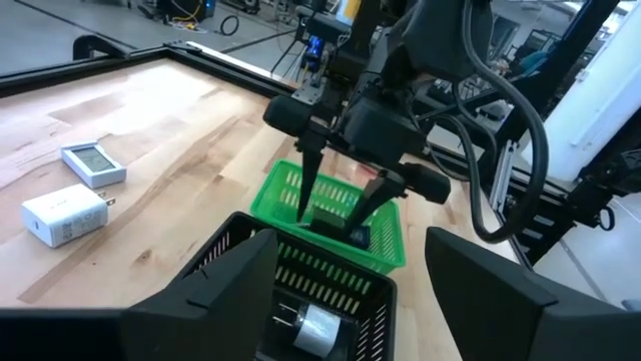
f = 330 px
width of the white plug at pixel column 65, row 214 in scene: 1.6 in
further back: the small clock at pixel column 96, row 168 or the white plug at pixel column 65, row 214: the small clock
